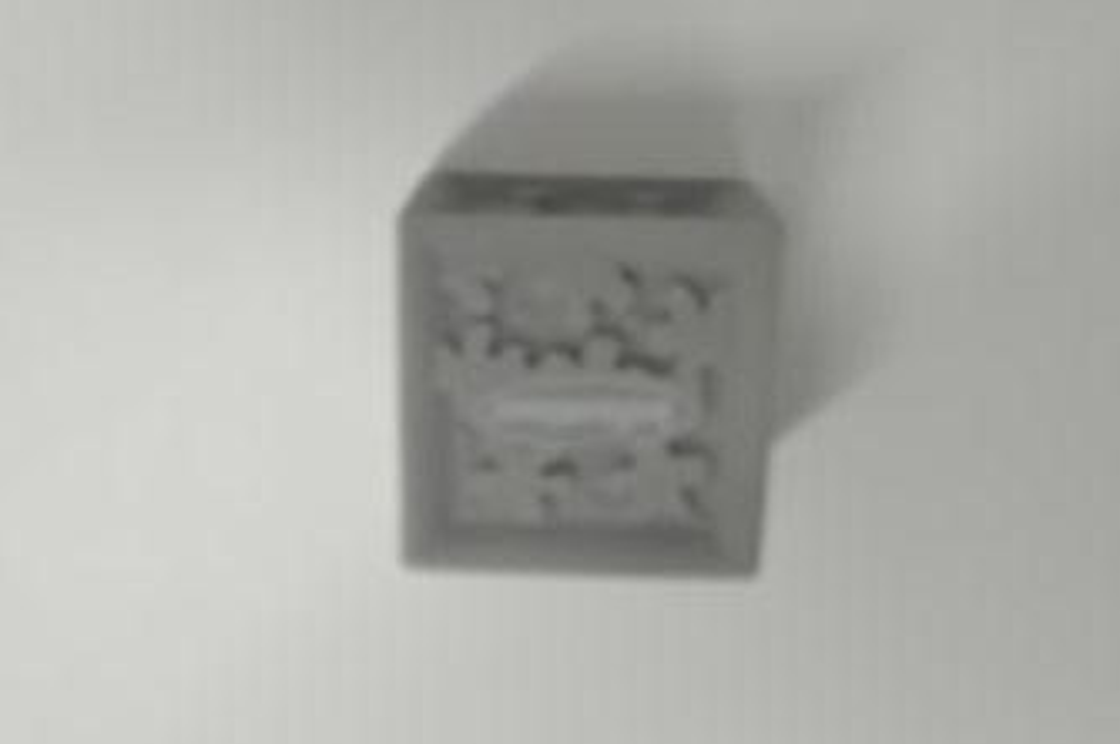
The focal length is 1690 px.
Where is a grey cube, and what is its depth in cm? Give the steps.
Pixel: (585, 316)
Edges: (403, 368), (768, 379)
Size in pixels = sqrt((768 - 403)^2 + (379 - 368)^2) = 365 px
Actual size: about 5.3 cm
Depth = focal length * actual size / size in pixels = 1690 * 5.3 / 365 = 24.5 cm
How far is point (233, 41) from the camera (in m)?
0.28
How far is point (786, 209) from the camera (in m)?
0.29
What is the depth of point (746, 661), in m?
0.32
